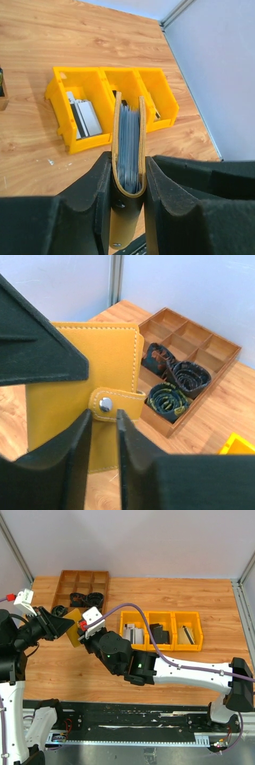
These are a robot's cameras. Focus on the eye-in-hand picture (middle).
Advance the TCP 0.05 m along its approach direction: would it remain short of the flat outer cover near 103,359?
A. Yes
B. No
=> B
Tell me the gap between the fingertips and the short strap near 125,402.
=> 0.6 in.
